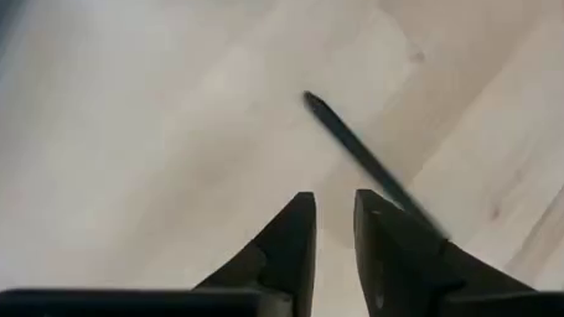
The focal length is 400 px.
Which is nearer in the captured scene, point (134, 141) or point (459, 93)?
point (134, 141)

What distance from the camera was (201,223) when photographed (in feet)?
0.808

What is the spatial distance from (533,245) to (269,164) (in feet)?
0.661

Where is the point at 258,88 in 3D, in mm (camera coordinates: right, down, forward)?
(-15, -44, 251)

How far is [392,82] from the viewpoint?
266 mm

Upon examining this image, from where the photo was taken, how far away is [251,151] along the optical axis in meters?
0.251

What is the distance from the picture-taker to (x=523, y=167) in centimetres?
28.6

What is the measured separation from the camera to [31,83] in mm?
228

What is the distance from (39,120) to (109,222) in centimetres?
7.1

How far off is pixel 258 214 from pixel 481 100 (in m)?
0.175

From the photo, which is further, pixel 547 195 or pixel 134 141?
pixel 547 195

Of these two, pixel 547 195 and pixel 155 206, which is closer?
pixel 155 206

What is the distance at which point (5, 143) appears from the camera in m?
0.227

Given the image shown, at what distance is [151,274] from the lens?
0.794 feet

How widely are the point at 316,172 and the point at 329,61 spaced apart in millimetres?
73

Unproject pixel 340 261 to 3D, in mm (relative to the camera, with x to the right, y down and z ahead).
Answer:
(38, 66, 262)

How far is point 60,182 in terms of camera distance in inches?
9.14

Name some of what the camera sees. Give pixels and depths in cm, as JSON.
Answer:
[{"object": "black pen", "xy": [365, 166], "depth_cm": 26.2}]
